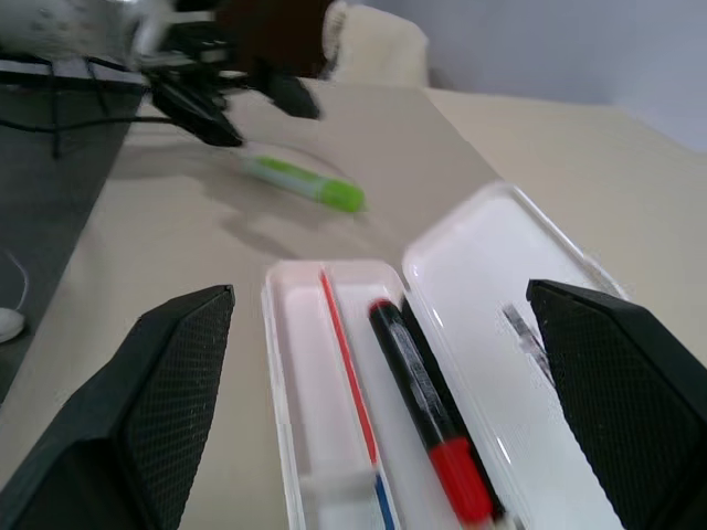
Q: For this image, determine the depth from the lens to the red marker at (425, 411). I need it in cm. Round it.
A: 22 cm
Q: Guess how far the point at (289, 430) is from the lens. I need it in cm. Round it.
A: 22 cm
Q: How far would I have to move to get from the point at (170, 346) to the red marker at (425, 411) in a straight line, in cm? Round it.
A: 18 cm
